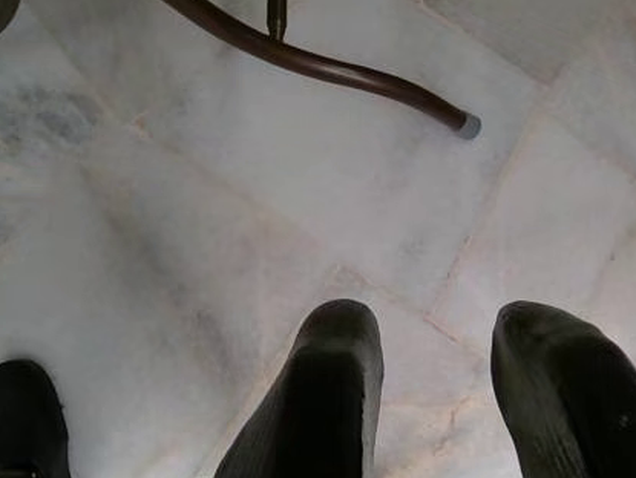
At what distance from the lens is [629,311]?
2.140ft

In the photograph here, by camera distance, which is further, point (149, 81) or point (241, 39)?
point (149, 81)

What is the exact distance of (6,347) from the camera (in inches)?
27.10

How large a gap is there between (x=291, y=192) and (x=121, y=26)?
27.3cm

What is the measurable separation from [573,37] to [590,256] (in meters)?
0.258

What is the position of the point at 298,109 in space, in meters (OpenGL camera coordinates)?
(-0.021, 0.144, -0.713)

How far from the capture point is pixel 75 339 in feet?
2.246

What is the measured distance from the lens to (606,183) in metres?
0.678

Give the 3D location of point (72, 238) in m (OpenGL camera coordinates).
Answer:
(-0.266, -0.001, -0.704)

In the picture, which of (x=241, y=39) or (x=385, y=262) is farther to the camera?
(x=385, y=262)

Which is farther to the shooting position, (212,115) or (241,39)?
(212,115)

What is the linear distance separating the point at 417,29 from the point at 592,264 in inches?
13.12

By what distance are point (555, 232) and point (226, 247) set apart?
0.365m

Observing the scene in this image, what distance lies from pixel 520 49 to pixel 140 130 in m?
0.442

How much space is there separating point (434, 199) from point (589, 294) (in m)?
0.201

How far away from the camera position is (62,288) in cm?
69.5

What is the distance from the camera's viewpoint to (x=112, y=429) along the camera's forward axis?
664 mm

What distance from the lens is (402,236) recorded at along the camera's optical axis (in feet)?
2.239

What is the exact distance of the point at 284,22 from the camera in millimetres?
590

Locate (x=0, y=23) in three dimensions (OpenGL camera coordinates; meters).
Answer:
(-0.267, 0.182, -0.563)

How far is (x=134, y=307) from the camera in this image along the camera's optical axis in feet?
2.252
